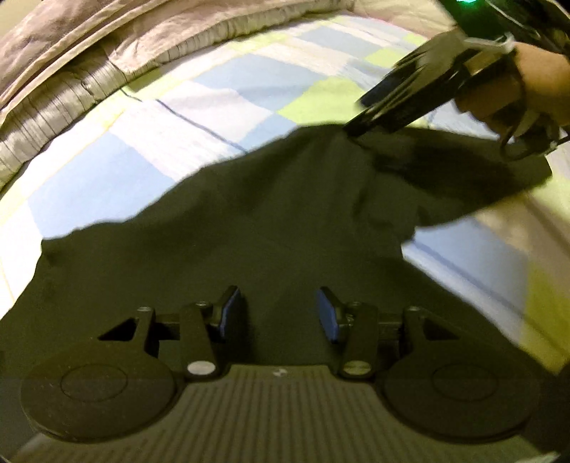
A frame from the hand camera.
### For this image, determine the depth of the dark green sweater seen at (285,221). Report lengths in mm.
191 millimetres

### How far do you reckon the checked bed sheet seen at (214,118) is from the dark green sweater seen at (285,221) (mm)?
156 millimetres

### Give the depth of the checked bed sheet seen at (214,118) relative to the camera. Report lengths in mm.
262 millimetres

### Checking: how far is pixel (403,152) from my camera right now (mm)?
238 millimetres

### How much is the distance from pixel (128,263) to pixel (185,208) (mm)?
60 millimetres

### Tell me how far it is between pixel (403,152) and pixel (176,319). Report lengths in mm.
245 millimetres

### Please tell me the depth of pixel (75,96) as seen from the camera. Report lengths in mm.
256 millimetres

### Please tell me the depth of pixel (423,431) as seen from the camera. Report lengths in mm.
37 millimetres

